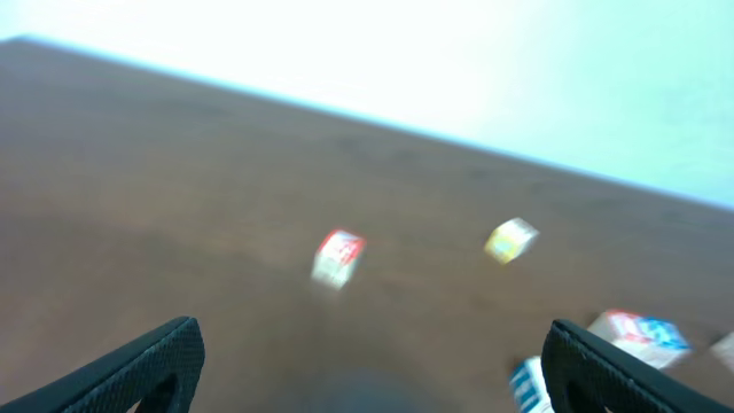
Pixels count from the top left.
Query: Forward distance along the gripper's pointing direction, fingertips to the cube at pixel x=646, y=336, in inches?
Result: Approx. 6.6 in.
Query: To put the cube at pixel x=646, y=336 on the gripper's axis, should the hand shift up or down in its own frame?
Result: Down.
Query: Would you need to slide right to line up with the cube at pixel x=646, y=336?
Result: Yep.
